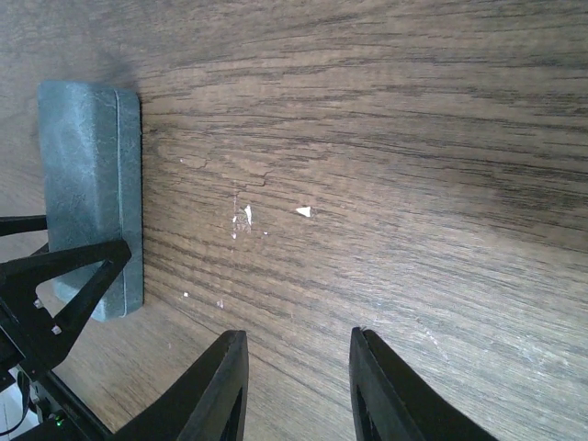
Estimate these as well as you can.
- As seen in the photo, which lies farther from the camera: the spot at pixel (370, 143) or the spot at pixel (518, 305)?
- The spot at pixel (370, 143).
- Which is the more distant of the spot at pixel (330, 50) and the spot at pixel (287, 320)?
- The spot at pixel (287, 320).
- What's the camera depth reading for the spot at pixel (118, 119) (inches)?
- 8.8in.
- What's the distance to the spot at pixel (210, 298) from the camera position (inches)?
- 8.8in.
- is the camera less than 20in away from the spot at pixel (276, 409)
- Yes.
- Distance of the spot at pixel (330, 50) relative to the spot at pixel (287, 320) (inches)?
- 5.1in.
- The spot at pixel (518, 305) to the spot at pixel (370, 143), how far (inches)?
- 3.1in.
